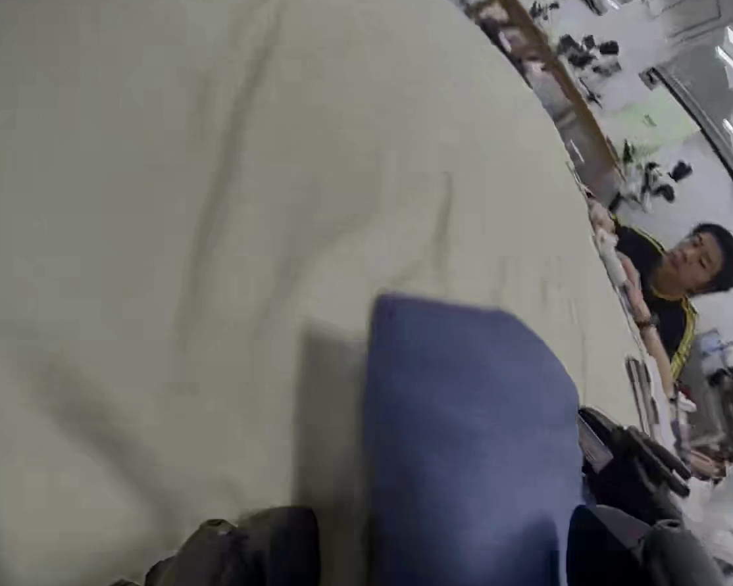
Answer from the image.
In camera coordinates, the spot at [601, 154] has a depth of 207.3 cm.
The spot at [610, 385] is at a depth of 40.4 cm.
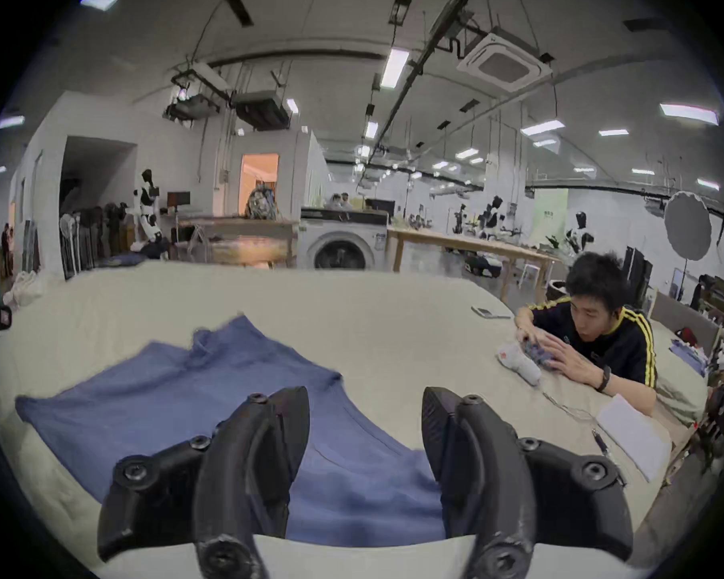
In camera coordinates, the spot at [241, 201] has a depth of 564.5 cm.
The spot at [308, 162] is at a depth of 551.3 cm.
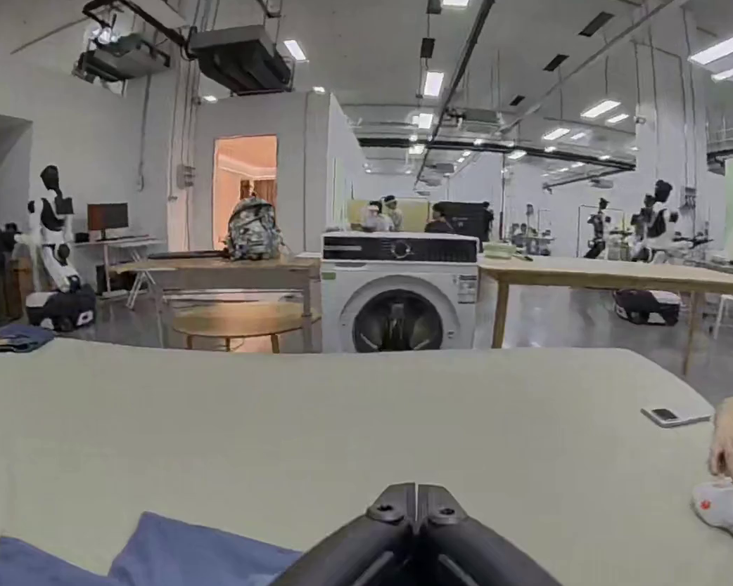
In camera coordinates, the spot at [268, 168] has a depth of 642.6 cm.
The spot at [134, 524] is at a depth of 37.0 cm.
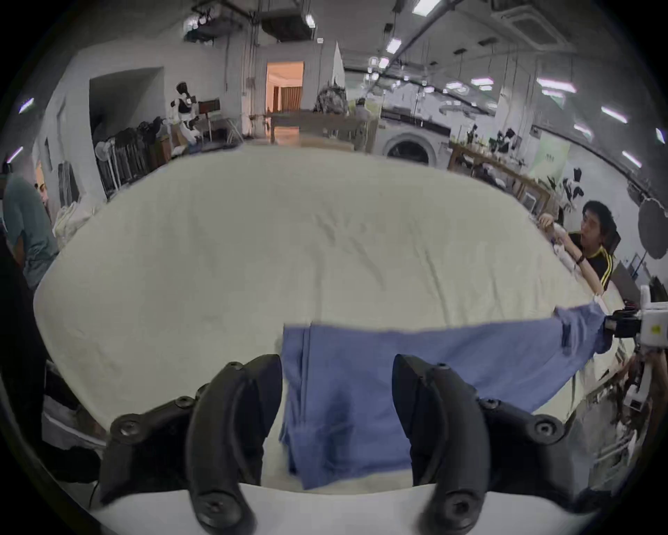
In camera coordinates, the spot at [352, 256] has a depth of 30.5 cm.
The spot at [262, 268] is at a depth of 26.3 cm.
